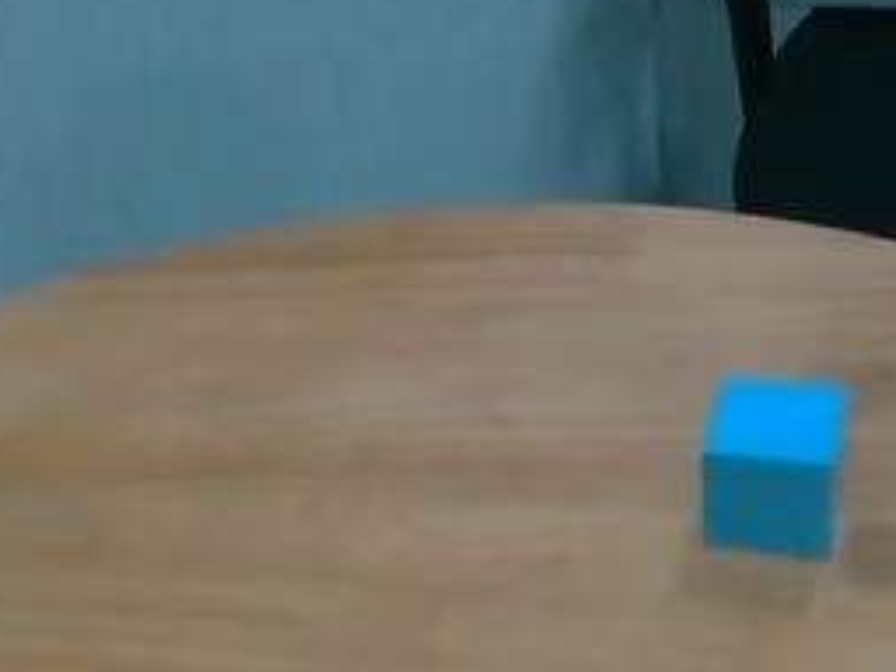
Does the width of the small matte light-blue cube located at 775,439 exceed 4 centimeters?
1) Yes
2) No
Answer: 2)
